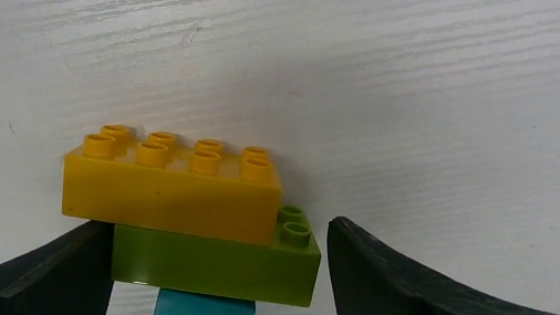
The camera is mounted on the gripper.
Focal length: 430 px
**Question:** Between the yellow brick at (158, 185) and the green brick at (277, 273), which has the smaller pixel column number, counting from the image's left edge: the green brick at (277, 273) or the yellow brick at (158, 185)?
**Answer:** the yellow brick

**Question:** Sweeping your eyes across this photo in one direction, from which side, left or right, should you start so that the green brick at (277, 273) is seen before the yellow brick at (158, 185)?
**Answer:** right

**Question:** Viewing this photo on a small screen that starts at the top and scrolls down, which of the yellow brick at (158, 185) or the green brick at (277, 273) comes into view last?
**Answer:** the green brick

